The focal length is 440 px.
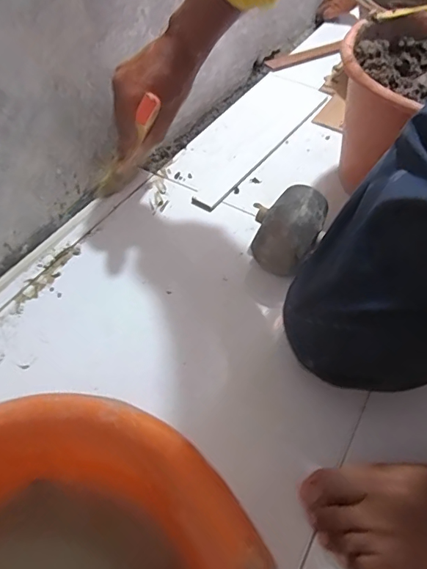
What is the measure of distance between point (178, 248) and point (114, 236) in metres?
0.089

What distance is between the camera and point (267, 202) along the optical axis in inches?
26.19

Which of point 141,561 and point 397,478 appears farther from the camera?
point 397,478

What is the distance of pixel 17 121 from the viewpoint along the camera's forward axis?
1.542 feet

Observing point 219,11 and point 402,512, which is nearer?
point 402,512

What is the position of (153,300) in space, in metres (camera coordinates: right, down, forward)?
(-0.072, 0.020, 0.532)

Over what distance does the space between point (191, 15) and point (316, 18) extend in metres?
0.766

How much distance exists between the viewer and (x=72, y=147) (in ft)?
1.831

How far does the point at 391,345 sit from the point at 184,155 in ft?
1.560

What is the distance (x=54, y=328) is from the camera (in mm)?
503

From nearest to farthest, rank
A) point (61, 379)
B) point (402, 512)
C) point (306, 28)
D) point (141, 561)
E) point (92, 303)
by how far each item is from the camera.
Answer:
point (141, 561) → point (402, 512) → point (61, 379) → point (92, 303) → point (306, 28)

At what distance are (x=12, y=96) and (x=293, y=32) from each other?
85.3 cm

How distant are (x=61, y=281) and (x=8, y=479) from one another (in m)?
0.290

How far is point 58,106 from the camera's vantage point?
1.680 ft

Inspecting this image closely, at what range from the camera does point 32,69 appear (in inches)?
18.16

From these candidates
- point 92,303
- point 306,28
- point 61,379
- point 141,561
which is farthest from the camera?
point 306,28

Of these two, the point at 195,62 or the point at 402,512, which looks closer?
the point at 402,512

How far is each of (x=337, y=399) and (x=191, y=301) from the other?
0.199 metres

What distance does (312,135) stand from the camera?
774mm

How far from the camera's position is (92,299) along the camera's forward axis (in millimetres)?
531

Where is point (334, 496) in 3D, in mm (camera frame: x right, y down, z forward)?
(104, 181, 376)

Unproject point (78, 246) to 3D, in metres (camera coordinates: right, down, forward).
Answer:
(-0.178, -0.050, 0.582)

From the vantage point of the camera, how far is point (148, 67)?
0.506 meters
